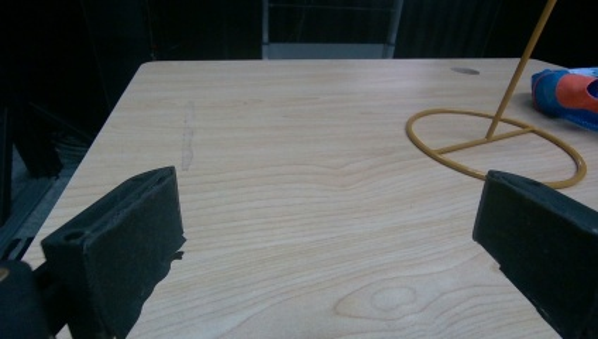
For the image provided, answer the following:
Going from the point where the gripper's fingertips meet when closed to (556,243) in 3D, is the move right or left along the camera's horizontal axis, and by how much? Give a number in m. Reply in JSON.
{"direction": "right", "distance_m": 0.047}

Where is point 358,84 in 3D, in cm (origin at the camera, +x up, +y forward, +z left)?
(12.7, 45.4, -8.9)

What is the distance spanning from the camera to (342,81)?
0.463 metres

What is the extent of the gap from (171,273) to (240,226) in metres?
0.048

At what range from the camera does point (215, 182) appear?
0.230 m

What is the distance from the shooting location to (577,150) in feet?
1.009

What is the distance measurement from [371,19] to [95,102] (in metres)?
1.545

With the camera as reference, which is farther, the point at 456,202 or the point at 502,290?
the point at 456,202

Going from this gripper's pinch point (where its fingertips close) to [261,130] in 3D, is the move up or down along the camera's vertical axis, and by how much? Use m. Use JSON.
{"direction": "up", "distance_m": 0.047}

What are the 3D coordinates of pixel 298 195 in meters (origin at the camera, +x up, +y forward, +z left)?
(-0.019, 0.223, 0.001)

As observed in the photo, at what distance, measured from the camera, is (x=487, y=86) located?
18.80 inches

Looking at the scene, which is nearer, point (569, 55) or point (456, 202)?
point (456, 202)

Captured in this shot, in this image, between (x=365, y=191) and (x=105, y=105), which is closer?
(x=365, y=191)

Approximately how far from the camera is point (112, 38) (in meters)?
1.188

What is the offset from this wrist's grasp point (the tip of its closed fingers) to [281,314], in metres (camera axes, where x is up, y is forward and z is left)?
(-0.061, 0.032, 0.018)

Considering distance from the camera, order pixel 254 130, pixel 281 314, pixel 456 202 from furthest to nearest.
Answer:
pixel 254 130 → pixel 456 202 → pixel 281 314

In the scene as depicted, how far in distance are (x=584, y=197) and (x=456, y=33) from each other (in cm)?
242.9

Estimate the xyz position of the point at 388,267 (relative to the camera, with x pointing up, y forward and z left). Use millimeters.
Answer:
(-55, 171, -50)

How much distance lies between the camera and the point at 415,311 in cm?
14.9

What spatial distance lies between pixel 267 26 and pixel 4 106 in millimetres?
1177

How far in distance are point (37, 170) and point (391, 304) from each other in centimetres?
145.4

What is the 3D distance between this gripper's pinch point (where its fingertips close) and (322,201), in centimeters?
10.5

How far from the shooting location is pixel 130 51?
1.242m

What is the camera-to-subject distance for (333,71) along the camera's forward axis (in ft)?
1.663

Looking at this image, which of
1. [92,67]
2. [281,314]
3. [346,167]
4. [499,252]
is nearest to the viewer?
[499,252]

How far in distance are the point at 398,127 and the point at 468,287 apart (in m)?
0.201

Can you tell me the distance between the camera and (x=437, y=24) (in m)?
2.206
